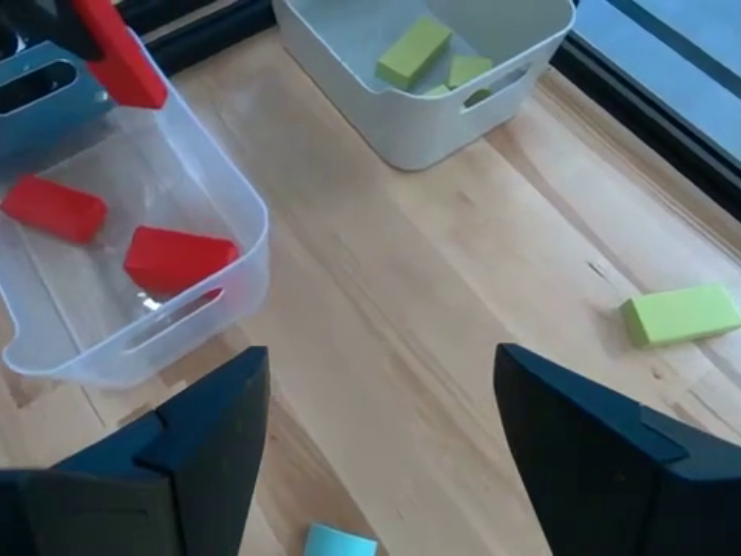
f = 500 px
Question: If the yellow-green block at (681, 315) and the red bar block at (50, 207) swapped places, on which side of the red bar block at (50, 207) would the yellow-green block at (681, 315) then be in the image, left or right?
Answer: left

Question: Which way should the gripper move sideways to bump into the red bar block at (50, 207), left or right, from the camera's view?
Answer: left

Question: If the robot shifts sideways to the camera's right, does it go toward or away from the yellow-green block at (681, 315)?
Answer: toward

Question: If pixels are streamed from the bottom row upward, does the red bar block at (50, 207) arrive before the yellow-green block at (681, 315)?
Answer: no

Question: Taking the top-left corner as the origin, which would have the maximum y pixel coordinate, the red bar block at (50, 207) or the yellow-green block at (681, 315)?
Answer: the yellow-green block

